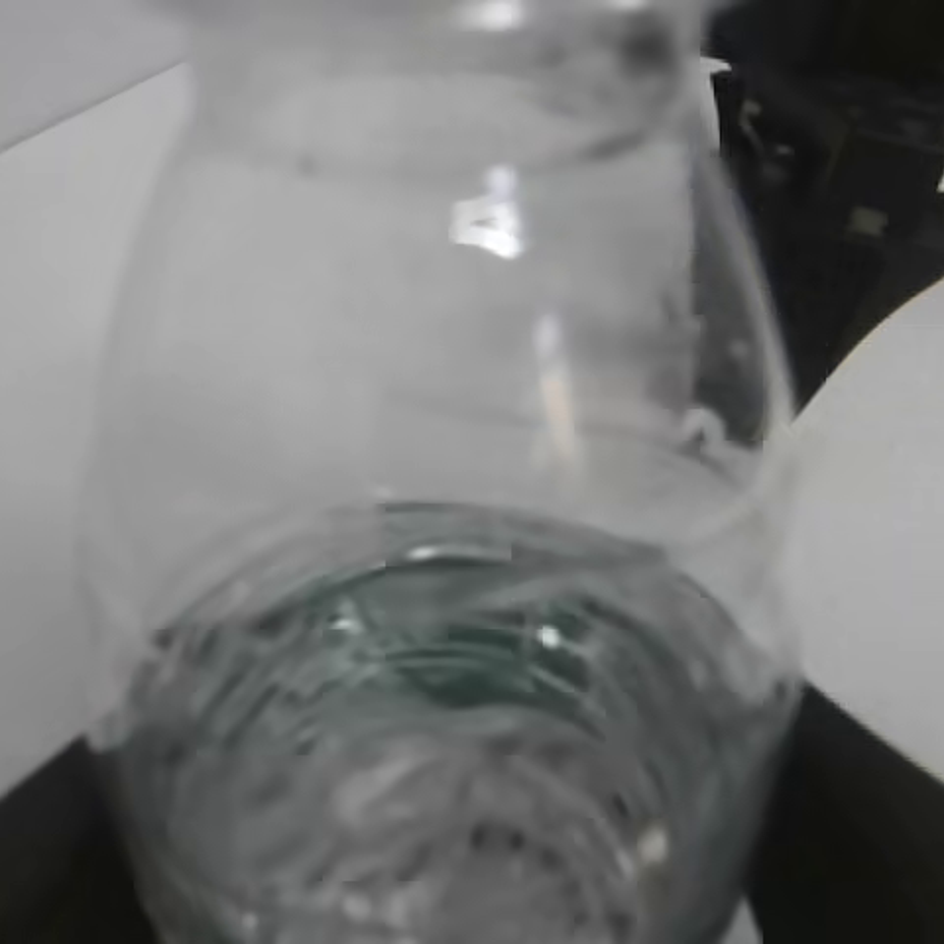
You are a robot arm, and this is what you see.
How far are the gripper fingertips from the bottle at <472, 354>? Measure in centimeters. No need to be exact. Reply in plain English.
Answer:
The bottle at <472, 354> is 20 cm away.
